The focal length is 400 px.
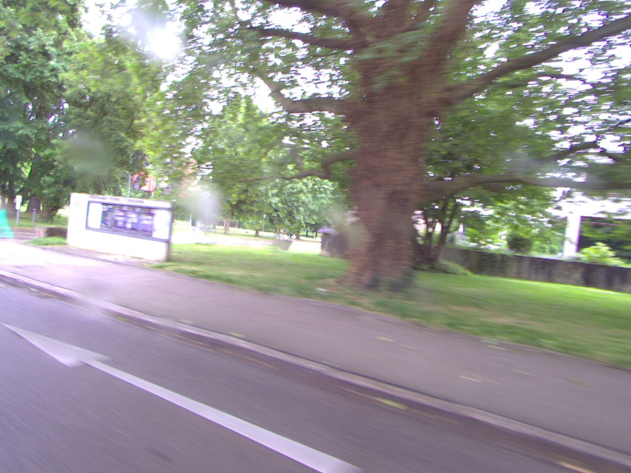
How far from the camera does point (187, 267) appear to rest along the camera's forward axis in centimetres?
1098

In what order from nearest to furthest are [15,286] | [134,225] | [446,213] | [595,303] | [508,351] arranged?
[508,351] < [15,286] < [134,225] < [595,303] < [446,213]

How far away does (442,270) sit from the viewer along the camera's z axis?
2188cm

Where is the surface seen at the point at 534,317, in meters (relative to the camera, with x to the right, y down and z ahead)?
(4.92, 1.75, 9.28)

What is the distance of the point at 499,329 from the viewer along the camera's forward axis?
7062 millimetres

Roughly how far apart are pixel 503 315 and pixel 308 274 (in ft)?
19.5

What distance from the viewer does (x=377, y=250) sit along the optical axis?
9.35 meters

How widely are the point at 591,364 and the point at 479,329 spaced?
1.54 metres

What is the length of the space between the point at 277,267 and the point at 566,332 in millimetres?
8709

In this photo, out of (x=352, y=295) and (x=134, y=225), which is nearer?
(x=352, y=295)

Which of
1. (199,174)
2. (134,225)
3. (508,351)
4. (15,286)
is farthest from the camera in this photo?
(199,174)

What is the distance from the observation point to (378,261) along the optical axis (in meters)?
9.50

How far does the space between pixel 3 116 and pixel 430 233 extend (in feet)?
82.5

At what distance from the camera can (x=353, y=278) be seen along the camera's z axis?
31.4 feet

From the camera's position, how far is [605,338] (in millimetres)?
7323

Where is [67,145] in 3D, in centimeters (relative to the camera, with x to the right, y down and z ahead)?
(-1348, -479, 2114)

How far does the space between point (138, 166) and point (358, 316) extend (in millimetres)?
20132

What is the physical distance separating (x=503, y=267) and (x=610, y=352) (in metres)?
17.6

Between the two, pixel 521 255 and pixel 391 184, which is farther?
pixel 521 255

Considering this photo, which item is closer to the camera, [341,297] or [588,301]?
[341,297]

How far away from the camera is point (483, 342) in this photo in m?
6.55

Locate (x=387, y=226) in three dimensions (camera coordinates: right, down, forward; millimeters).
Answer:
(1653, -211, 9323)

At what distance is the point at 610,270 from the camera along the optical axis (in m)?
21.4
